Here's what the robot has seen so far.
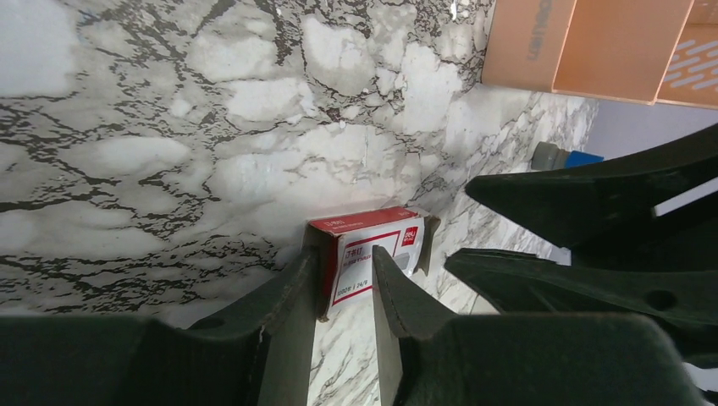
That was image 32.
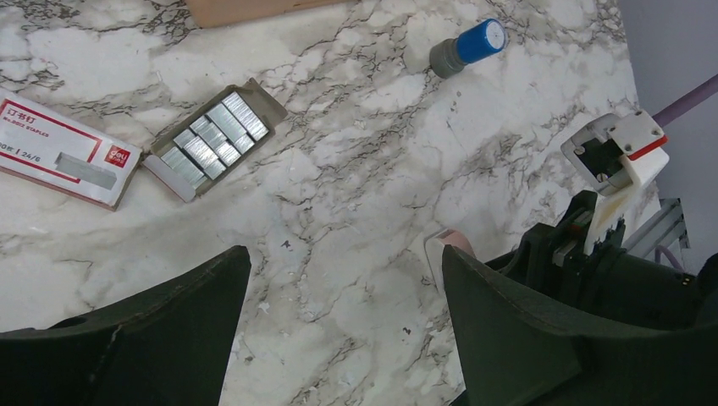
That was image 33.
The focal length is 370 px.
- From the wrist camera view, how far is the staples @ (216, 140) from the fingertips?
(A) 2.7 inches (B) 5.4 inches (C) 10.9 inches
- (B)
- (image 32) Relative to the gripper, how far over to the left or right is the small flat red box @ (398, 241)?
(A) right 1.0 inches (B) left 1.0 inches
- (A)
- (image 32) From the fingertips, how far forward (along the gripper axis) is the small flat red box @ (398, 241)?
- 0.7 inches
